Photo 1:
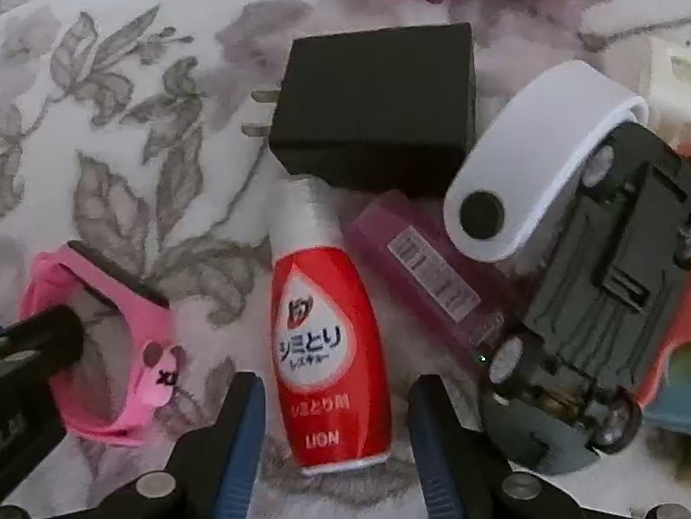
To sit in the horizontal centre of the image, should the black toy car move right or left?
left
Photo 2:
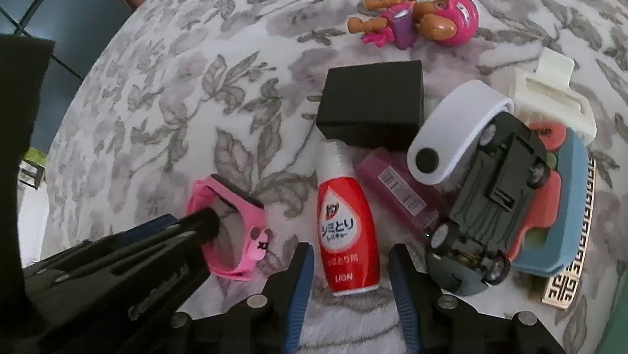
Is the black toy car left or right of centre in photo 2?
right
